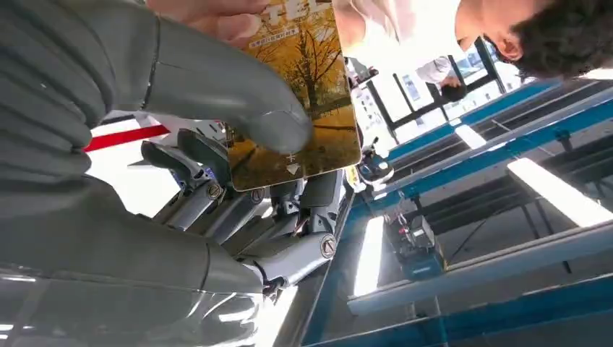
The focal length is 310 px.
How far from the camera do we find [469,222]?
311.6 cm

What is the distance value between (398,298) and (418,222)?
63.8 cm

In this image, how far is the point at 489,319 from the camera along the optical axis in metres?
1.84

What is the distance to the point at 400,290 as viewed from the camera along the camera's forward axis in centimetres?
227.6

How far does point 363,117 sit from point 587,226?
4.777ft

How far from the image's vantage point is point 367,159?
2.03 metres

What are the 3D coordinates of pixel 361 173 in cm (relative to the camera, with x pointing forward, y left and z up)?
(205.5, -35.5, 1.3)

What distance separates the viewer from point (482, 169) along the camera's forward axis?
134.87 inches

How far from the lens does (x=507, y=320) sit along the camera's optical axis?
181.2cm

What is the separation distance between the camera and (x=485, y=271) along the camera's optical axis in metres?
2.08

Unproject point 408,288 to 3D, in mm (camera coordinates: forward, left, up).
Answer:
(2256, -732, -818)

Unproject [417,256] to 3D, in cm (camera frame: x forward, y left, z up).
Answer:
(209.8, -74.3, -54.1)

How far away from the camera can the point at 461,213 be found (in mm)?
3205

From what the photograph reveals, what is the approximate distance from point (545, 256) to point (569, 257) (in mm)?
116

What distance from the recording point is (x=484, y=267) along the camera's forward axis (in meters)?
2.08
